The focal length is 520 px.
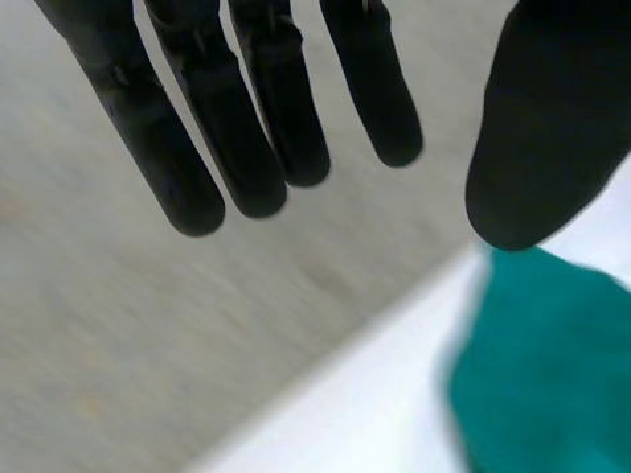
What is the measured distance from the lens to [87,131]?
65.5cm

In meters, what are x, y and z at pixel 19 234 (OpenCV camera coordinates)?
(-0.350, -0.002, 0.630)

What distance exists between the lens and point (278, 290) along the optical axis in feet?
2.452

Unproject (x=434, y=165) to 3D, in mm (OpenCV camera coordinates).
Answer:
(197, -117, 849)

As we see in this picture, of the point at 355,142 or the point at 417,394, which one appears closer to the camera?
the point at 417,394

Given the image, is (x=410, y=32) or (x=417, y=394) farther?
(x=410, y=32)

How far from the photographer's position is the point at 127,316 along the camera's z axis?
675mm

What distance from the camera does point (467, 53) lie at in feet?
2.865

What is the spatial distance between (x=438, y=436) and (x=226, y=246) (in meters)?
0.399

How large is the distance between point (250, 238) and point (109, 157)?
20.9 centimetres

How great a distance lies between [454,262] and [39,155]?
553mm

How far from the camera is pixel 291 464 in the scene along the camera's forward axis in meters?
0.523

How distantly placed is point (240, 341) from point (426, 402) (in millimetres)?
322

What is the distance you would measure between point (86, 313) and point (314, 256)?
310mm

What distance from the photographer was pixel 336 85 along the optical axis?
780mm

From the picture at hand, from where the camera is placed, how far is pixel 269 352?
74.0 cm

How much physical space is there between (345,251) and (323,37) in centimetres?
32.2

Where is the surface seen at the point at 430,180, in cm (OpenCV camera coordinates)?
(19.0, -9.3, 84.6)

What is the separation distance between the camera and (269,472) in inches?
20.95

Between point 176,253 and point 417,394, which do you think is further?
point 176,253

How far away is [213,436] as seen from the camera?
0.676 metres
